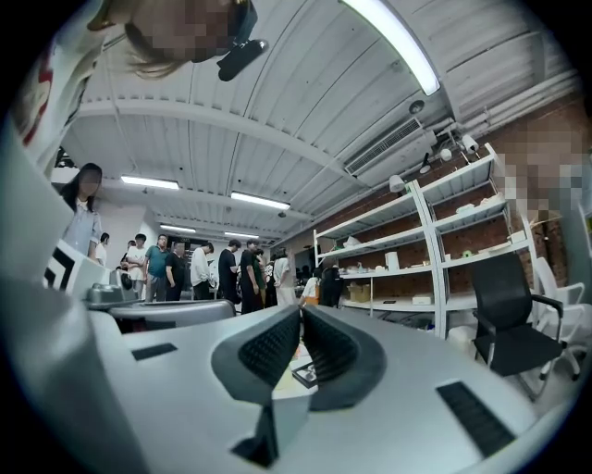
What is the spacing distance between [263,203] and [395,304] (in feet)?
9.74

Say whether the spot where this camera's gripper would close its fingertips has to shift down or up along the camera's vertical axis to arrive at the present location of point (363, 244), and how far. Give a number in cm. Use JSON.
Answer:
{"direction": "down", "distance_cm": 10.8}

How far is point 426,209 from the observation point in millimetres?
1238

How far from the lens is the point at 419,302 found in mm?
1214

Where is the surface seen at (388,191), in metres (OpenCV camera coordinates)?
(1.758, -0.840, 2.380)

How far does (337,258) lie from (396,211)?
5.968 ft

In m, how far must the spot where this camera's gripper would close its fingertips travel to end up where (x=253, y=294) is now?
2.70

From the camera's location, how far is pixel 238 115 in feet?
4.74

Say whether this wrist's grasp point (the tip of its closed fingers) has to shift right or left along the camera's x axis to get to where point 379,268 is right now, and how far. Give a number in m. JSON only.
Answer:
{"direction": "right", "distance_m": 1.114}

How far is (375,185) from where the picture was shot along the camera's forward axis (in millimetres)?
2489

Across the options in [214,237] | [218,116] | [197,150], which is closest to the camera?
[218,116]

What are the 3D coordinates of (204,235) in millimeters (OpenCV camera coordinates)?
(-4214, 62, 5564)

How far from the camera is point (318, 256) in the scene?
9.435 feet

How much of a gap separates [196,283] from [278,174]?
2.76 meters

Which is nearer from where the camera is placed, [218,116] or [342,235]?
[218,116]

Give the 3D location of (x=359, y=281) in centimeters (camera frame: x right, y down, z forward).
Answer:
(122.8, 96.7, 261.5)

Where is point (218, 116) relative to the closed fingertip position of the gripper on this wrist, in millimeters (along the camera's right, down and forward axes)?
(-1013, -1558, 1204)

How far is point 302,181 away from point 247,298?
2.66 m

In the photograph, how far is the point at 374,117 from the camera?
1.46 m

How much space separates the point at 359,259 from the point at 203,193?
13.111 feet

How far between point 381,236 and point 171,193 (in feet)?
16.20

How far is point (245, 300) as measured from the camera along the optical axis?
2414mm

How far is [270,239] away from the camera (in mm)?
6327

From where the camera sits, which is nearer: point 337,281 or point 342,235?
point 337,281

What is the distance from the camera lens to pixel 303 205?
4.01m

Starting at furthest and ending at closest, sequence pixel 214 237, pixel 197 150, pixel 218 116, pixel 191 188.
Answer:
pixel 214 237
pixel 191 188
pixel 197 150
pixel 218 116

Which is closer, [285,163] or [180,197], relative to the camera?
[285,163]
